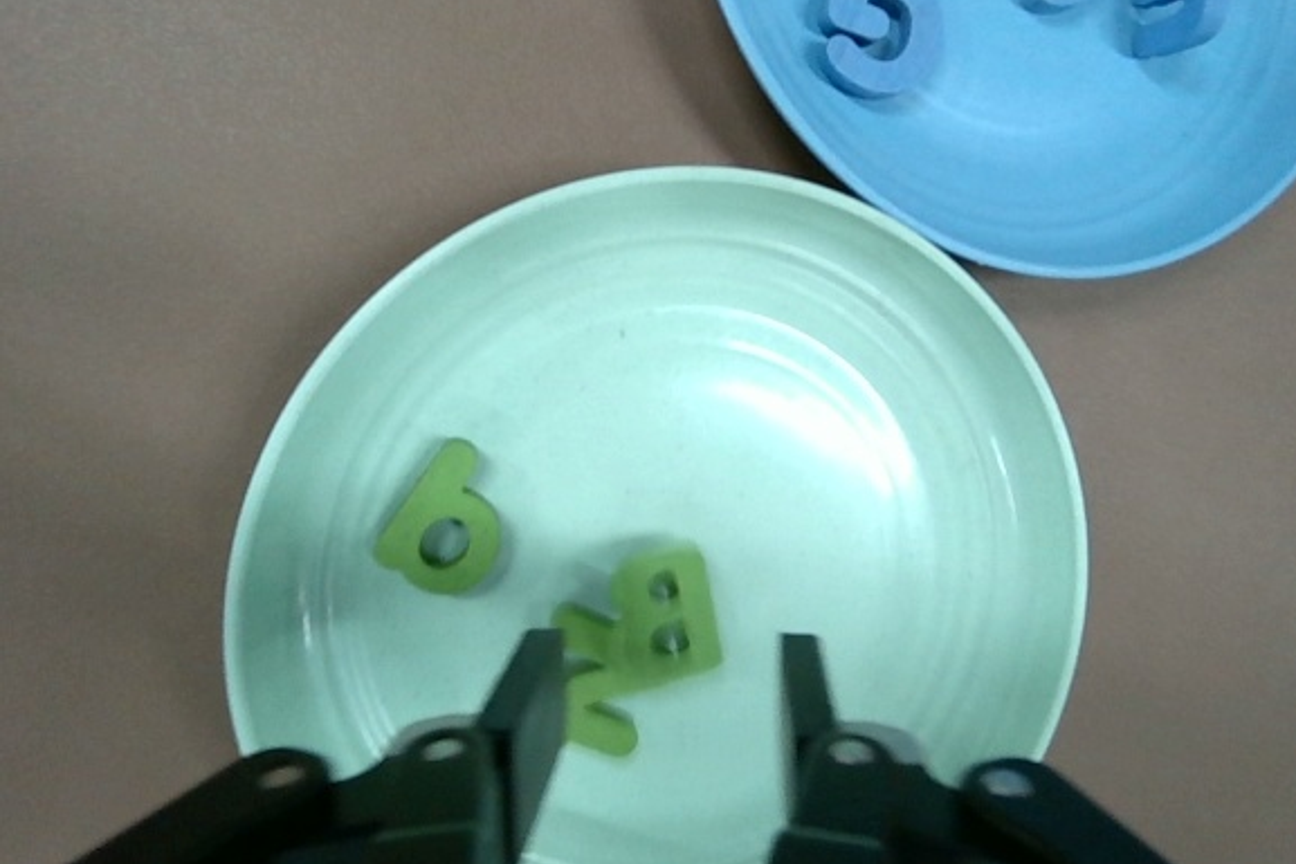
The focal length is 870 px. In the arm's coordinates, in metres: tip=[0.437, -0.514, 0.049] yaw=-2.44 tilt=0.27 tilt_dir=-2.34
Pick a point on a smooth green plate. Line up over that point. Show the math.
Smooth green plate: at (731, 362)
Going straight down, the gripper lands at: (634, 632)
Offset right in the picture ≈ 0.027 m
Offset up in the picture ≈ 0.062 m
Picture right, in the arm's axes = (cos(yaw), sin(yaw)) = (cos(-2.44), sin(-2.44)) = (-0.764, -0.645)
Picture up, in the arm's axes = (-sin(yaw), cos(yaw)) = (0.645, -0.764)
Move = offset right × picture right + offset up × picture up = 0.027 × (-0.764, -0.645) + 0.062 × (0.645, -0.764) = (0.019, -0.065) m
Goal = tip + move = (0.437, -0.514) + (0.019, -0.065) = (0.456, -0.579) m
Distance to move = √(0.019² + (-0.065)²) = 0.068 m
Lined up before moving (within 0.02 m)? 0.068 ≥ 0.02, so no
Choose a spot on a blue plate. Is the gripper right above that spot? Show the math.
Blue plate: at (1050, 153)
Going straight down, the gripper lands at: (634, 632)
Offset right in the picture ≈ 0.118 m
Offset up in the picture ≈ 0.116 m
Picture right, in the arm's axes = (cos(yaw), sin(yaw)) = (cos(-2.44), sin(-2.44)) = (-0.764, -0.645)
Picture up, in the arm's axes = (-sin(yaw), cos(yaw)) = (0.645, -0.764)
Move = offset right × picture right + offset up × picture up = 0.118 × (-0.764, -0.645) + 0.116 × (0.645, -0.764) = (-0.015, -0.165) m
Goal = tip + move = (0.437, -0.514) + (-0.015, -0.165) = (0.422, -0.679) m
Distance to move = √((-0.015)² + (-0.165)²) = 0.166 m
Lined up (within 0.02 m)? 0.166 ≥ 0.02, so no
